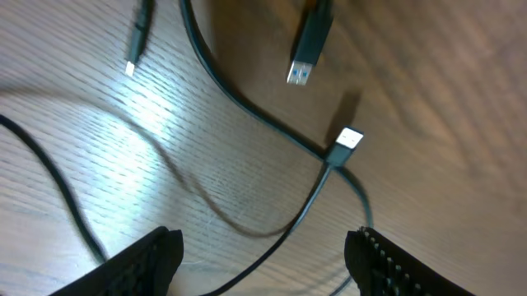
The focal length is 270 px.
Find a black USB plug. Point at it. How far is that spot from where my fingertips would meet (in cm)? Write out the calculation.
Where the fingertips would meet: pixel (262, 242), depth ≈ 9.5 cm
Black USB plug: pixel (319, 19), depth ≈ 13.9 cm
Ahead = object depth − fingertip depth = 13.9 − 9.5 = 4.4 cm
Right of the fingertips ≈ 2.9 cm
Down from the fingertips ≈ -10.1 cm
Straight-line distance = √(ahead² + right² + down²) = √(4.4² + 2.9² + (-10.1)²) = 11.4 cm
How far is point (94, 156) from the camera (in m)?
0.17
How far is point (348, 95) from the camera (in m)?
0.17
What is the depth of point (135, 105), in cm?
15.3
